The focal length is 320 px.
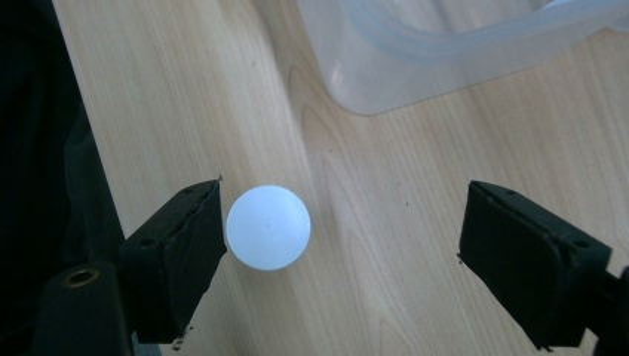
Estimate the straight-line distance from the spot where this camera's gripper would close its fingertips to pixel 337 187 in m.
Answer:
0.099

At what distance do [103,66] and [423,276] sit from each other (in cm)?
24.9

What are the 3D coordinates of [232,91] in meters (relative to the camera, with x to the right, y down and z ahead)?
(-0.054, -0.057, 0.212)

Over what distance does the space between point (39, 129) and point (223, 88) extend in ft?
0.551

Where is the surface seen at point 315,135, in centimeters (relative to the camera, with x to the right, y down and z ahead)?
(0.1, -2.8, 21.4)

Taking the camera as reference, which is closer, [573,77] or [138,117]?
[138,117]

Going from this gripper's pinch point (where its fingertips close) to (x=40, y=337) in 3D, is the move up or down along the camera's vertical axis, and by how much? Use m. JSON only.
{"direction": "down", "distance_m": 0.018}

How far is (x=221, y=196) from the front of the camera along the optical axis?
0.204 metres

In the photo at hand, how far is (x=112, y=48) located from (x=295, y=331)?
0.710 feet

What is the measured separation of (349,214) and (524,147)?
0.440ft

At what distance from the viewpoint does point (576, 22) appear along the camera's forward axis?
137mm

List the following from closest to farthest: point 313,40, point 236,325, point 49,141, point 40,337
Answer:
point 40,337
point 236,325
point 313,40
point 49,141

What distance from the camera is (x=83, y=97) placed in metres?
0.204

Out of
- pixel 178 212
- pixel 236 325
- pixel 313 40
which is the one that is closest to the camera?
pixel 178 212

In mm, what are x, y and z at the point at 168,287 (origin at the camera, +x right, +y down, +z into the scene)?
(-30, 22, 66)

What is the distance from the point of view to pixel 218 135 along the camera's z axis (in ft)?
0.683

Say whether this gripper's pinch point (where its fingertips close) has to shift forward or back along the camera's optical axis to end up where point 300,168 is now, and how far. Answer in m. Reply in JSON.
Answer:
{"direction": "forward", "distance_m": 0.098}

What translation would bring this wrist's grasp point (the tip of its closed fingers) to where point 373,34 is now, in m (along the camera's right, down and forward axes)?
(0.013, -0.060, 0.008)

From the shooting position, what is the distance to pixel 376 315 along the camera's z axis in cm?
20.5

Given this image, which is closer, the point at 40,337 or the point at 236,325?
the point at 40,337

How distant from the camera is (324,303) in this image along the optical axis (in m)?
0.203

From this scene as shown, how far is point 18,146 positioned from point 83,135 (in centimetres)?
4.3

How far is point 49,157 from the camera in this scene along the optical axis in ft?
0.859

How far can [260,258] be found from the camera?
151 millimetres

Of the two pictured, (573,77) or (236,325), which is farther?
(573,77)

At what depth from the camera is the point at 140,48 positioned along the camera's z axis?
21.0cm

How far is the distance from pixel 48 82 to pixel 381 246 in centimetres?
29.1
